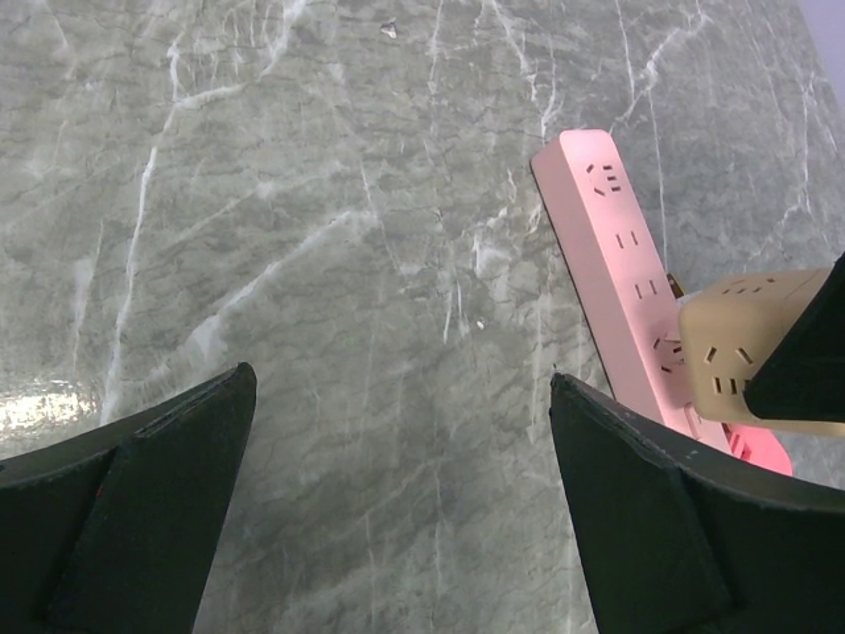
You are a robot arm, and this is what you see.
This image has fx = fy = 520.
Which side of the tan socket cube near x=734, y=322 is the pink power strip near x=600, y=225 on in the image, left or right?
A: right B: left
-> B
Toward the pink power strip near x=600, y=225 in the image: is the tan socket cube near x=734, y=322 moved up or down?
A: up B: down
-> A
